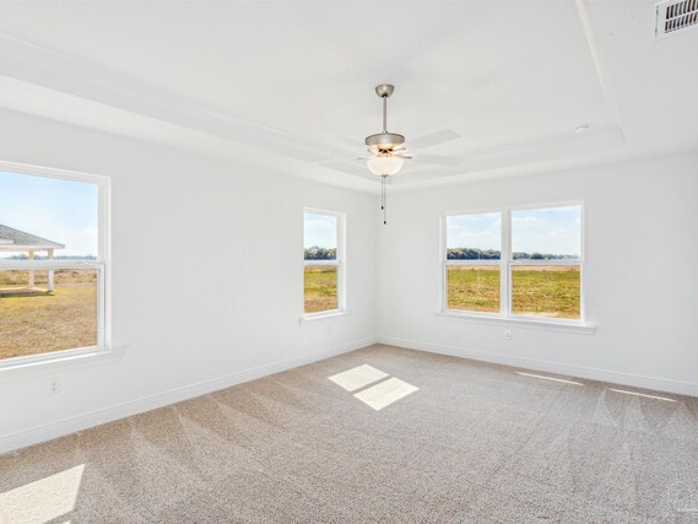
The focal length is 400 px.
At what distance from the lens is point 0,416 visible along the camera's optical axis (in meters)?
2.73

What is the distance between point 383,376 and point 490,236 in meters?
2.36

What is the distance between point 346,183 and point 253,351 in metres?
2.50

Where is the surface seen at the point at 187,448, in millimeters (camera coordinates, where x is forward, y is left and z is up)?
(2873, 1193, -1370)

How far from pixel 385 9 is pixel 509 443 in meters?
3.01

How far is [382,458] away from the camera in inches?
109

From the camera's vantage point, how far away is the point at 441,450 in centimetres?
290

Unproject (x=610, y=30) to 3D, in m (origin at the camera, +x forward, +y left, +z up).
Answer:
(1.91, -1.24, 1.10)

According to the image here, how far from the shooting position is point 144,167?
3.52m

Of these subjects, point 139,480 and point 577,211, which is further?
point 577,211

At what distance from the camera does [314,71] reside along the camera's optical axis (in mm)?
2567

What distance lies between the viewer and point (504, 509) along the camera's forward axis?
2234 millimetres

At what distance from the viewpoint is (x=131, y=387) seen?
3454 mm

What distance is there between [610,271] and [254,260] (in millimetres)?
3981

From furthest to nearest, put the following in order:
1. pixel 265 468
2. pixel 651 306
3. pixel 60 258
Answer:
pixel 651 306 → pixel 60 258 → pixel 265 468

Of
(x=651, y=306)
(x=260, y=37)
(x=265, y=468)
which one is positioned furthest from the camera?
(x=651, y=306)

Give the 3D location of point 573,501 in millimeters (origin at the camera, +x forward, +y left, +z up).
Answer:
(2324, -1296, -1384)

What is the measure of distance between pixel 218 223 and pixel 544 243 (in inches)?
152

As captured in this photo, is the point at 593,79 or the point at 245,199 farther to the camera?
the point at 245,199

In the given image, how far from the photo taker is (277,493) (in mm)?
2352

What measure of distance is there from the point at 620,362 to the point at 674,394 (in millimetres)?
511

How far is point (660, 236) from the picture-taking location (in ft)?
13.7

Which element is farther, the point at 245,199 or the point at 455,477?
the point at 245,199
